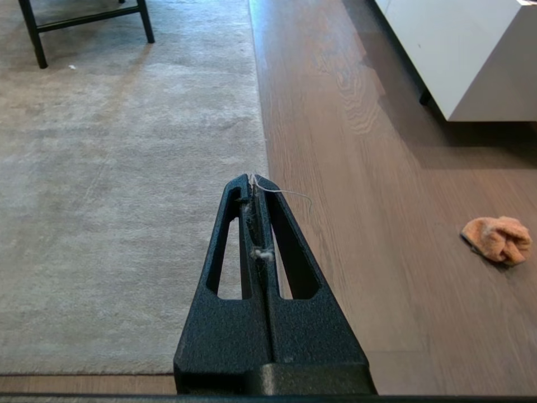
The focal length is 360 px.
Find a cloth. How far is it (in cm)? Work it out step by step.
Position in the image: (498, 239)
Endpoints: (490, 262), (501, 216)
Span in the image = √((501 − 490)² + (262 − 216)²) = 47 px
Physical span ≈ 10.8 cm
Depth = focal length × physical span ÷ span in the image = 360 × 10.8 ÷ 47 = 82.7 cm
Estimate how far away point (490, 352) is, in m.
0.702
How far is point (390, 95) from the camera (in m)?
1.196
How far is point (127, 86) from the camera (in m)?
1.207
